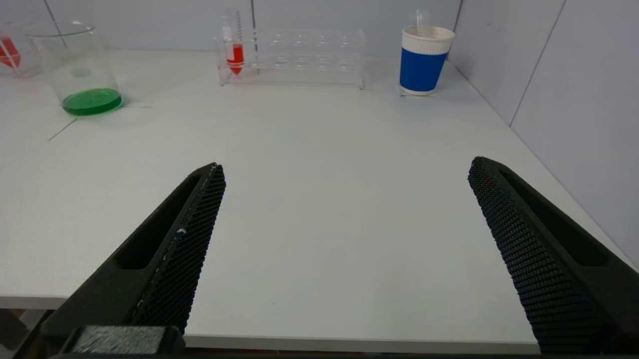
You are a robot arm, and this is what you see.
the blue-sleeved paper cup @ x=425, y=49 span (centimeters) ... 10.7
